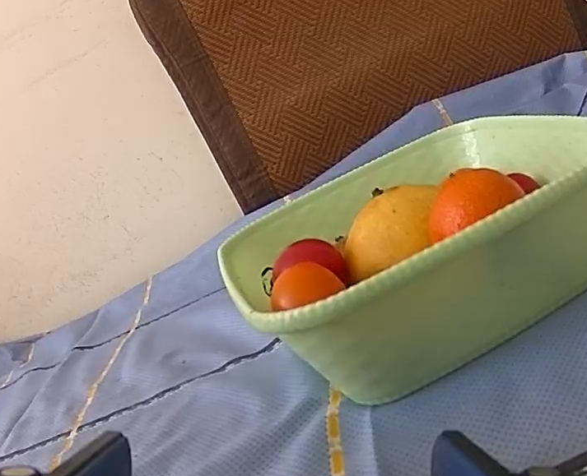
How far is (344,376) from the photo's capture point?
0.703 feet

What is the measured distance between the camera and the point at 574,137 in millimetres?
261

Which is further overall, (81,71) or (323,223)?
(81,71)

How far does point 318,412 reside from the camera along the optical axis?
0.770 ft

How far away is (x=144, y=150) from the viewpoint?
1.822 ft

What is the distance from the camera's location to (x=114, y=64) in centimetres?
53.2

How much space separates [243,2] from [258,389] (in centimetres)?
35.0

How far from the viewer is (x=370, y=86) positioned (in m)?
0.52

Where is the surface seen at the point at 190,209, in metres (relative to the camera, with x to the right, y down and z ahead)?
(-0.096, -0.028, 0.571)

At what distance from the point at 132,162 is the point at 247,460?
0.39m

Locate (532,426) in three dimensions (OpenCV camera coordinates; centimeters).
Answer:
(7.4, 5.6, 17.3)

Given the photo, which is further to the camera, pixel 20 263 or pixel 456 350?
pixel 20 263

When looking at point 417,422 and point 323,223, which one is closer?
point 417,422

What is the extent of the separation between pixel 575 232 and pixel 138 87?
0.43 meters

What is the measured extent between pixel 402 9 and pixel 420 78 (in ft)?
0.21

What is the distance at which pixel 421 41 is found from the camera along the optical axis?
0.52m

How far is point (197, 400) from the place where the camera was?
0.29 meters

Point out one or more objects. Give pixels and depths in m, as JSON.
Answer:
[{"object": "green basket", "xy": [466, 304], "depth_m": 0.205}]
